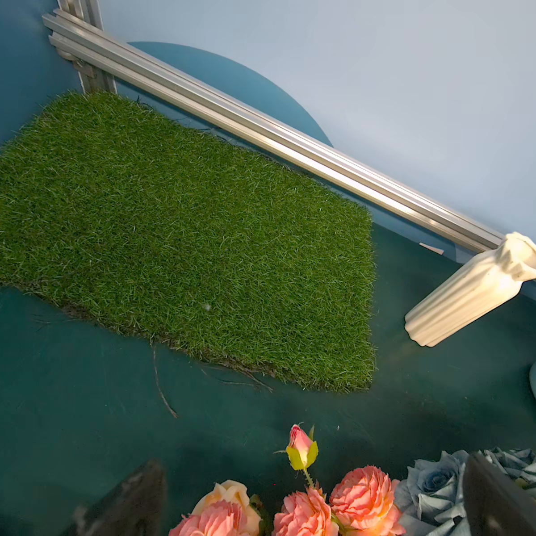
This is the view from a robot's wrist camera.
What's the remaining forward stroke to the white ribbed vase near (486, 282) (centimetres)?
Something like 21.7 centimetres.
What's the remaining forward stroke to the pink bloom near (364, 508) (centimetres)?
Something like 8.6 centimetres.
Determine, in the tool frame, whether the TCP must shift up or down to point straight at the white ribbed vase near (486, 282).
Move the gripper down.
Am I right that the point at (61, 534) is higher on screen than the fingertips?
No.
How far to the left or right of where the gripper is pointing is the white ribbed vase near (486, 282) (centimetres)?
Probably 18.0 centimetres to the right.
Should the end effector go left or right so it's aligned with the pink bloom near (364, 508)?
Right, as far as I can tell.
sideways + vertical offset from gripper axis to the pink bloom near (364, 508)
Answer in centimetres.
Move 4.4 centimetres to the right and 18.1 centimetres down.
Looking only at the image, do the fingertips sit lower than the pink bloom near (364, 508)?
No.
